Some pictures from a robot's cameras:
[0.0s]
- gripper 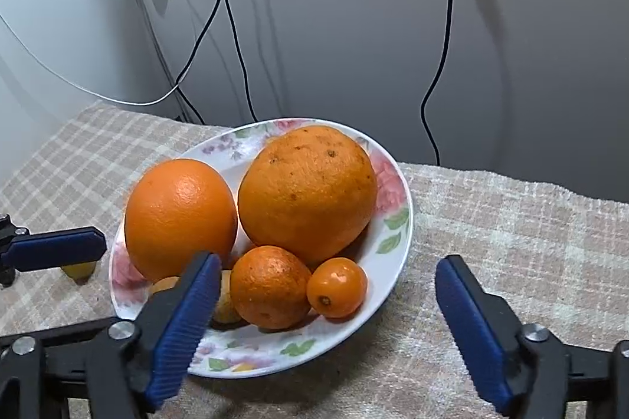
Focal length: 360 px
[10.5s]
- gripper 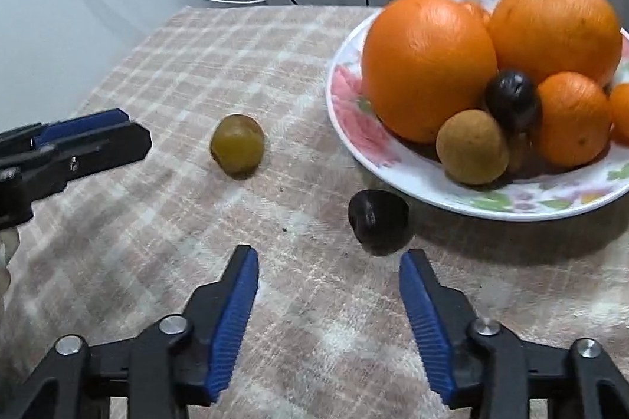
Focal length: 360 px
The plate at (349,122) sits 0.164 m from the camera.
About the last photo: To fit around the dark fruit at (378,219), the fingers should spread 0.025 m.
